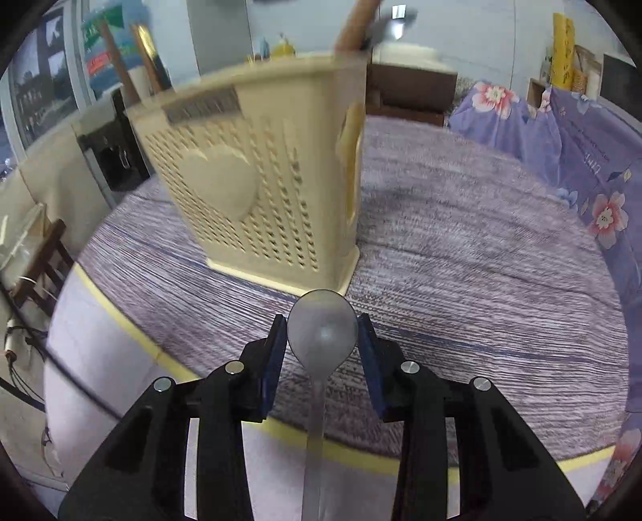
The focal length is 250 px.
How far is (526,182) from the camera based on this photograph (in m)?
0.264

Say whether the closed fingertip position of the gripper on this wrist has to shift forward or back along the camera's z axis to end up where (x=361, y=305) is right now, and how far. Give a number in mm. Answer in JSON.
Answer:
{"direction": "forward", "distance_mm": 45}

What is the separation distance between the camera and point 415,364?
0.255ft

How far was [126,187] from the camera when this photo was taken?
0.743 meters

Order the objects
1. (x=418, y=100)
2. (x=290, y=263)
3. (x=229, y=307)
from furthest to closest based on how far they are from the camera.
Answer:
(x=418, y=100), (x=229, y=307), (x=290, y=263)

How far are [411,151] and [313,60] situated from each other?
0.320 metres

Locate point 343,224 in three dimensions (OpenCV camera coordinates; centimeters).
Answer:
(1.3, -2.0, 13.9)

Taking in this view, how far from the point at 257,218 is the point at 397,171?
22.4cm

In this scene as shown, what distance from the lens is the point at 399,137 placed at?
369mm

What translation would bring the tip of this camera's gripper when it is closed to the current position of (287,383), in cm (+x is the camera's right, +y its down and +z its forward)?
(-2.3, 4.3, 1.2)

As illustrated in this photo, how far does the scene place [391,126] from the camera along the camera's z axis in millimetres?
409

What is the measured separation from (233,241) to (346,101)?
0.399ft

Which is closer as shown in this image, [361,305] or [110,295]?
[361,305]

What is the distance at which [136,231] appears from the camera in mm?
268

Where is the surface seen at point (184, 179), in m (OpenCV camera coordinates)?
(-0.084, -0.049, 0.129)

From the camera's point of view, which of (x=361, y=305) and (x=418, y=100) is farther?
(x=418, y=100)

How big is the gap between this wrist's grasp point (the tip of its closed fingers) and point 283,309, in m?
0.057

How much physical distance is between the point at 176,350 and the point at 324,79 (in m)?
0.196

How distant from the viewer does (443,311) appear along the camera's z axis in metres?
0.164

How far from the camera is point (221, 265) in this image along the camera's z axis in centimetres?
20.6

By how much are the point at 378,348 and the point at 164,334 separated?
17.3 centimetres

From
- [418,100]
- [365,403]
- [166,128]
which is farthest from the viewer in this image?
[418,100]

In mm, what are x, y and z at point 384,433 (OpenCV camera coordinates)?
(37, 102, 114)

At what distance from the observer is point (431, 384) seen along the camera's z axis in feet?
0.220

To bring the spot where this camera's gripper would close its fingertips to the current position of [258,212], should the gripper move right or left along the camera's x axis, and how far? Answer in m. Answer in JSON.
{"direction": "left", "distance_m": 0.036}

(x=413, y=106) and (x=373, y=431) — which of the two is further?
(x=413, y=106)

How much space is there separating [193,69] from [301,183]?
3.009 ft
